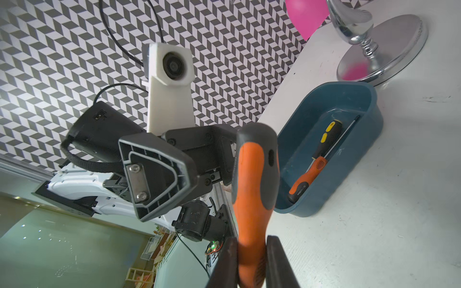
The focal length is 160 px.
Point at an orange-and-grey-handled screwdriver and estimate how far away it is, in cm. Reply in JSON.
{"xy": [257, 171], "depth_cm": 6.8}
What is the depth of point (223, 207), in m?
0.508
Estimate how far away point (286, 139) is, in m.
0.378
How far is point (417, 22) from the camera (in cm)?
26.9
